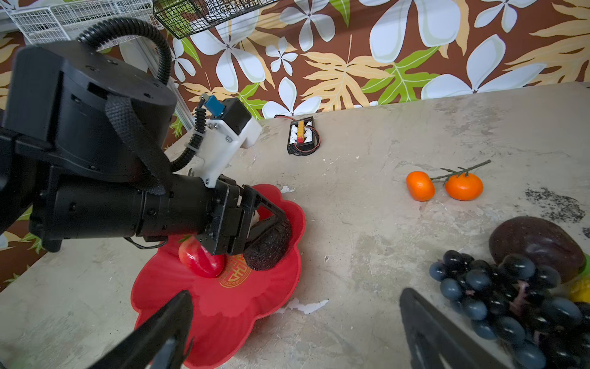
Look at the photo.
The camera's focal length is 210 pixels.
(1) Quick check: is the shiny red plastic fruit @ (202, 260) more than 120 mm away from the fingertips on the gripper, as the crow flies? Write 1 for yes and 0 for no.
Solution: 1
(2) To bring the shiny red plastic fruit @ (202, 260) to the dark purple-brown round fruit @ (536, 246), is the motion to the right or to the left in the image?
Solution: right
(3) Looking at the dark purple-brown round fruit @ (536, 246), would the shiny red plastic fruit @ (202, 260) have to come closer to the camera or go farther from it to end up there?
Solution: closer
